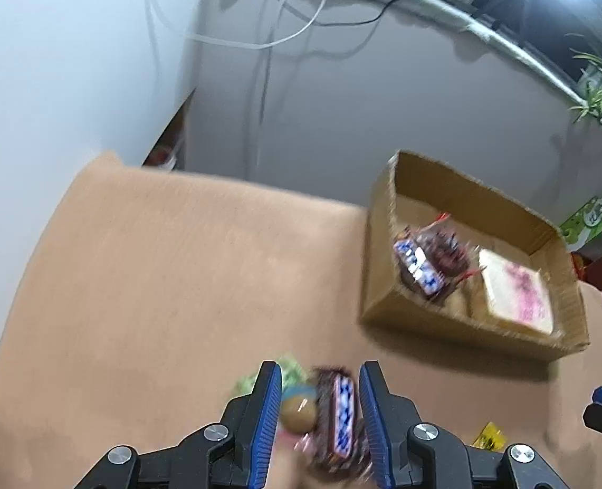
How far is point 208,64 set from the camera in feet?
1.90

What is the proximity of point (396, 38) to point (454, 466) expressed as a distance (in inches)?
25.28

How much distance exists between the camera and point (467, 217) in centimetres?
34.3

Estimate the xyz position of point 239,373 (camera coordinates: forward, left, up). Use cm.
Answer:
(20.9, 4.4, -8.8)

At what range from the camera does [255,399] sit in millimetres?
90

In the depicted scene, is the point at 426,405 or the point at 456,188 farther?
the point at 456,188

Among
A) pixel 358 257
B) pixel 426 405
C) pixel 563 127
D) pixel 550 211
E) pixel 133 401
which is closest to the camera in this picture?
pixel 133 401

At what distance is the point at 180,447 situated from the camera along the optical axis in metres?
0.07

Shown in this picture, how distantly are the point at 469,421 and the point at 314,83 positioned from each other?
2.056ft

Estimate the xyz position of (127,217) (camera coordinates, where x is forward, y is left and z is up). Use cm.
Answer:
(25.7, 15.3, 2.8)

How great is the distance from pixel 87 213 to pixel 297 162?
584 millimetres

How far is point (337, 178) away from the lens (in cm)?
80.5

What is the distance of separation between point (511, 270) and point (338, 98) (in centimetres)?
49.7

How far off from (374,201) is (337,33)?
1.351 feet

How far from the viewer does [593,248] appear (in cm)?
69.1

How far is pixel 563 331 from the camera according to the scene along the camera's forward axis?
0.879ft

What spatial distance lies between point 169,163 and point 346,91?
388 millimetres

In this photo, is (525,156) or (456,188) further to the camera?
(525,156)

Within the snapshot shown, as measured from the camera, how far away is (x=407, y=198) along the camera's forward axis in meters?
0.34

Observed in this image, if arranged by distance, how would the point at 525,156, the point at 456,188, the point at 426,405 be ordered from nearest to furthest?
the point at 426,405 → the point at 456,188 → the point at 525,156

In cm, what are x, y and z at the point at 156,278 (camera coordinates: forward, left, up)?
(23.3, 11.2, -2.4)

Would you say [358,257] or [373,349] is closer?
[373,349]

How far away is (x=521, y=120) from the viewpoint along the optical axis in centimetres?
57.2
